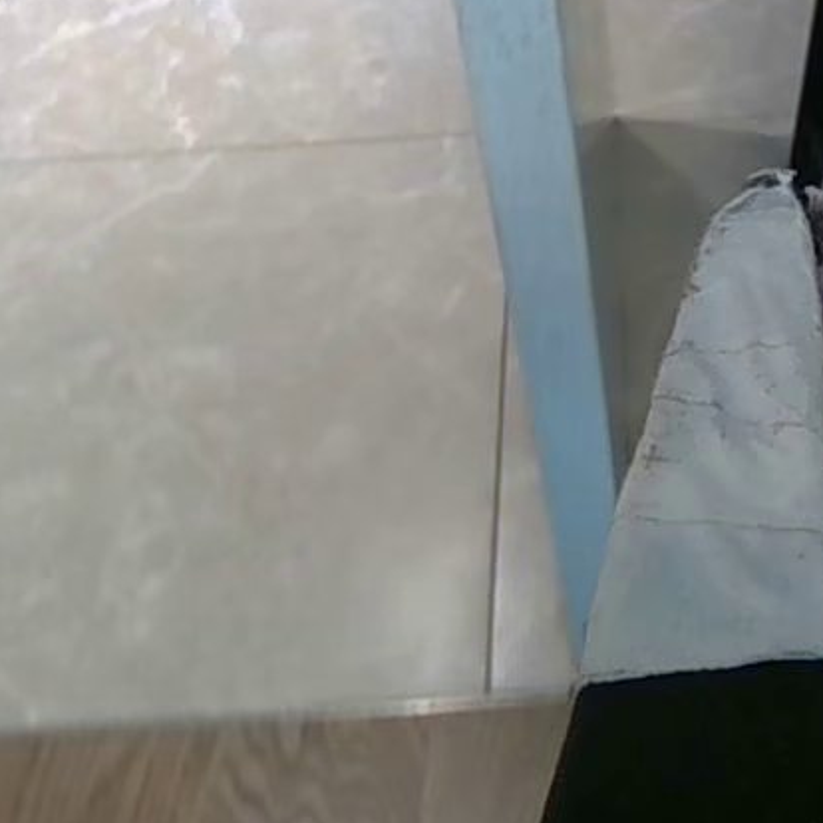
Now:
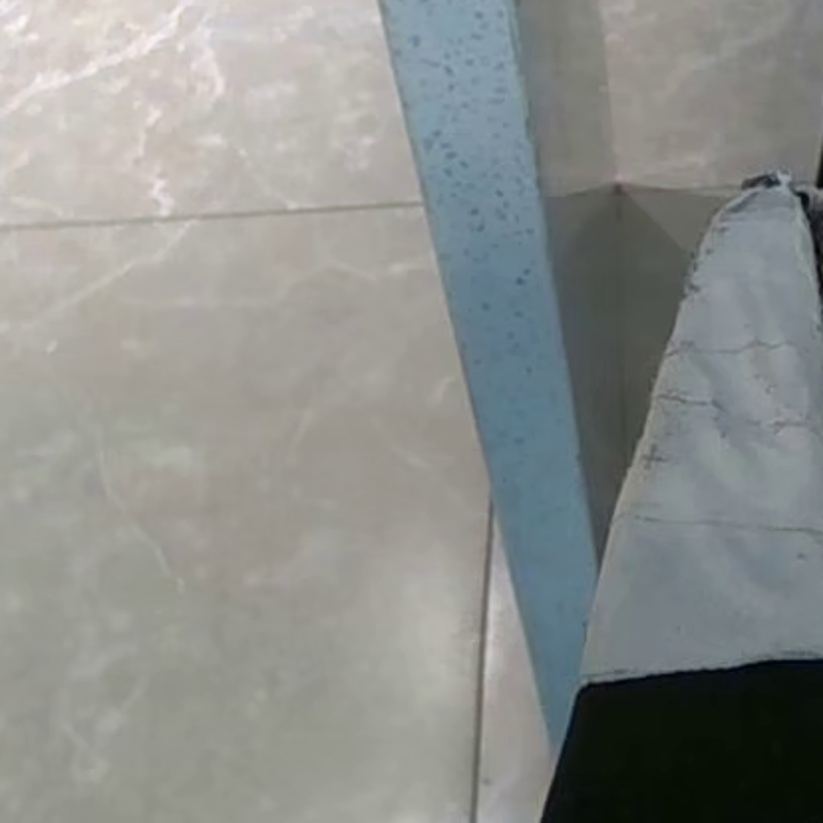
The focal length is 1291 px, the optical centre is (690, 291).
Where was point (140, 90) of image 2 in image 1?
[161, 37]
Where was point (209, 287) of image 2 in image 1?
[233, 210]
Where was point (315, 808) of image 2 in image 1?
[343, 657]
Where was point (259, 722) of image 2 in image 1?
[290, 586]
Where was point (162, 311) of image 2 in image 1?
[188, 232]
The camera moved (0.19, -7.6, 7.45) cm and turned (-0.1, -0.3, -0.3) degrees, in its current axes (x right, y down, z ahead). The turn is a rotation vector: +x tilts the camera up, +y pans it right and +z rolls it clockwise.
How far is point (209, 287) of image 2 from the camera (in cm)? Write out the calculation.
In image 1: (233, 210)
Lens distortion: small
With the camera's turn undone = (233, 210) rotated by (0.1, 0.3, 0.3) degrees = (241, 206)
Shift in y = 206 - 287 = -81 px
Pixels from centre = 206 - 291 = -85 px
Depth = (focal length * move down - pixels from centre * move ahead) / shift = (1291 * (-7.6) - (-85) * 7.45) / (-81) = (-9811.6 - (-633.25)) / (-81) = -9178.35 / (-81) = 113.3 cm
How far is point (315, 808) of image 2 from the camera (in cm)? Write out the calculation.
In image 1: (343, 657)
Lens distortion: small
With the camera's turn undone = (343, 657) rotated by (0.1, 0.3, 0.3) degrees = (349, 652)
Shift in y = 652 - 808 = -156 px
Pixels from centre = 652 - 291 = 361 px
Depth = (focal length * move down - pixels from centre * move ahead) / shift = (1291 * (-7.6) - 361 * 7.45) / (-156) = (-9811.6 - 2689.45) / (-156) = -12501.05 / (-156) = 80.1 cm
